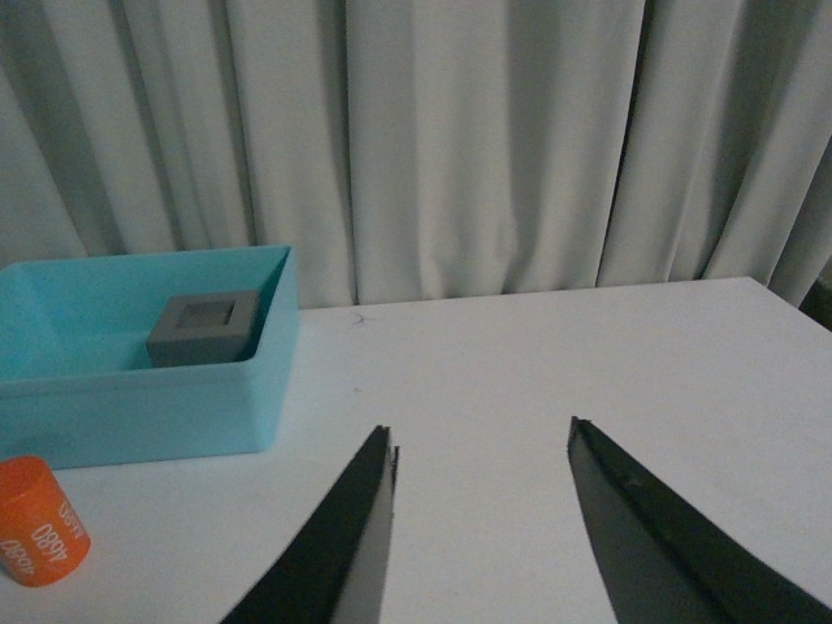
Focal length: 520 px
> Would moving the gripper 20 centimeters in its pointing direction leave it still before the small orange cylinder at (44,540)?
No
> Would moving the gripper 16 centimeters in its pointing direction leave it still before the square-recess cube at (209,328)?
Yes
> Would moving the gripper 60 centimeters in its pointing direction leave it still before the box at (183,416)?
No
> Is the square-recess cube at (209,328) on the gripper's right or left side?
left
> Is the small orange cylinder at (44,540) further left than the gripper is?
Yes
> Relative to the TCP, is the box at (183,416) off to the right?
No
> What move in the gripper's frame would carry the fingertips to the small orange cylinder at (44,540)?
Left 25.8 centimeters; down 23.2 centimeters; forward 14.7 centimeters
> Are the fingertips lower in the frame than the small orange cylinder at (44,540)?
No
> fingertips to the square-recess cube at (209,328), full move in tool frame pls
Left 20.4 centimeters; down 18.2 centimeters; forward 34.0 centimeters
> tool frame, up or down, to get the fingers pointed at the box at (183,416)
Down
